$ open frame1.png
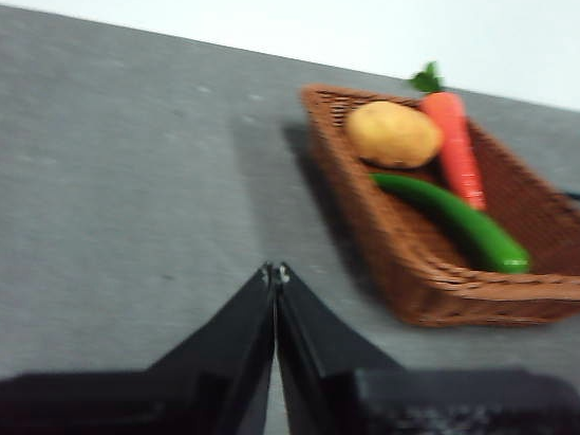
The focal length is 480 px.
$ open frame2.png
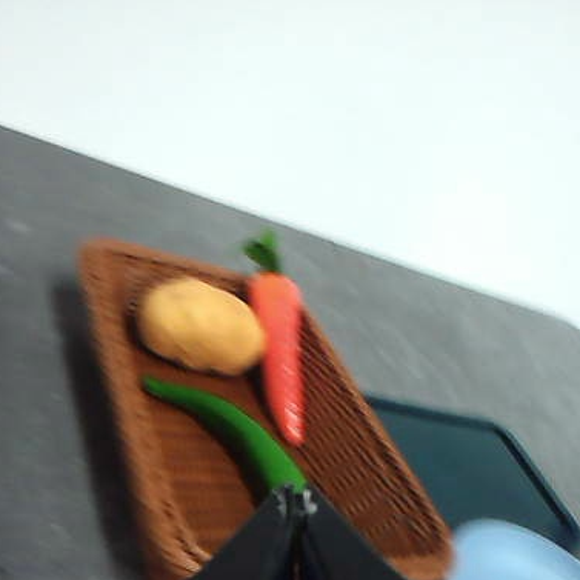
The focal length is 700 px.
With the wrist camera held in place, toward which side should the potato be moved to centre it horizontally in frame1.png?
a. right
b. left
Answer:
b. left
